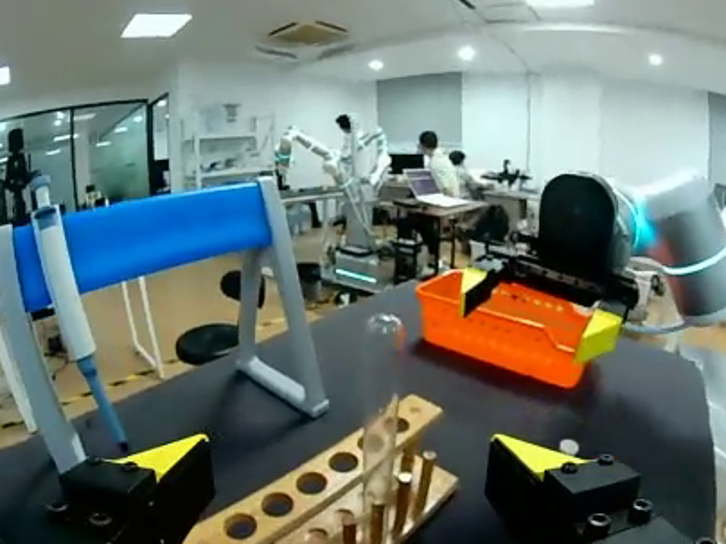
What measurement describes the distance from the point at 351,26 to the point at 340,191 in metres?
2.05

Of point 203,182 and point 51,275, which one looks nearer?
point 51,275

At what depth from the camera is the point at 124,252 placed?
0.932 feet

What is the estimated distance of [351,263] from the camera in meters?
2.92

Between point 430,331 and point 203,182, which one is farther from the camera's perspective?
point 203,182

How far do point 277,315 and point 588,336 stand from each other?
254.3cm

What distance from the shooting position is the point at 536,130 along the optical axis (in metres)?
4.80

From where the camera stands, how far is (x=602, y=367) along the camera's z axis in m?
0.52

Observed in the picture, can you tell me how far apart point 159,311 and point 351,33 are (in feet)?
11.77

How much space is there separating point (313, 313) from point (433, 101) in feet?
14.85

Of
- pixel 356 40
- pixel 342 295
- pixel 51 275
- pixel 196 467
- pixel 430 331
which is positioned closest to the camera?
pixel 196 467

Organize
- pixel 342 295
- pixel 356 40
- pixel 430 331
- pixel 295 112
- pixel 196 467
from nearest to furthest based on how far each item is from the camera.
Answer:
pixel 196 467 → pixel 430 331 → pixel 342 295 → pixel 356 40 → pixel 295 112

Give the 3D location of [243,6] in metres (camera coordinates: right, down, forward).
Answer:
(-1.049, -2.472, 2.752)

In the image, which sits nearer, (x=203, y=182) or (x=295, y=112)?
(x=203, y=182)

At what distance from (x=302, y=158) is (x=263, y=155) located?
587mm

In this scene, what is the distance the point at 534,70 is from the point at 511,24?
176.1 cm

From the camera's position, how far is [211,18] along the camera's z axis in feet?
9.53

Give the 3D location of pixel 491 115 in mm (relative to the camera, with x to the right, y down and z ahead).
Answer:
(1927, -2367, 5173)

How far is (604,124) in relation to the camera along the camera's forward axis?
3965 mm

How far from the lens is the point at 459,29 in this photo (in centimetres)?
340.7

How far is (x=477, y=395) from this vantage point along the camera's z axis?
0.47m

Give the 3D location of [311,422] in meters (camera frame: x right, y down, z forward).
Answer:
(-0.059, 0.176, 0.420)

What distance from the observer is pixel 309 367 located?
42.5cm
